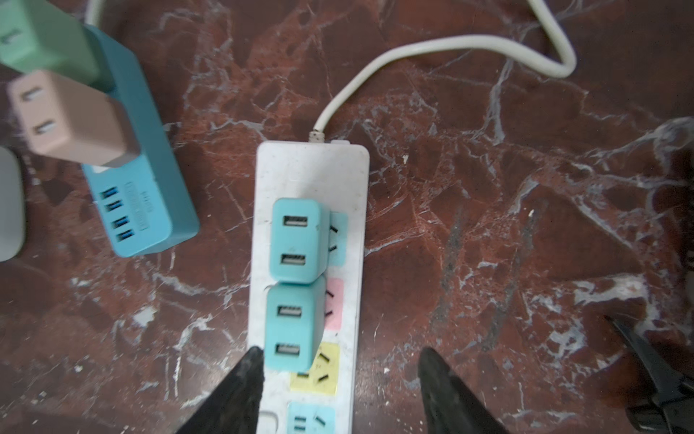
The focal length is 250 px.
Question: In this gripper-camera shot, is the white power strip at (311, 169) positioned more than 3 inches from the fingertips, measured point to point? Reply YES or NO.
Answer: YES

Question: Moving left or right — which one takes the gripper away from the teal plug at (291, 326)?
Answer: right

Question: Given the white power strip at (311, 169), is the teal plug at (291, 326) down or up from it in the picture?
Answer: down

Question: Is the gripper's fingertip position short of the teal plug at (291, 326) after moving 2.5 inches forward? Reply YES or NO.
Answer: NO

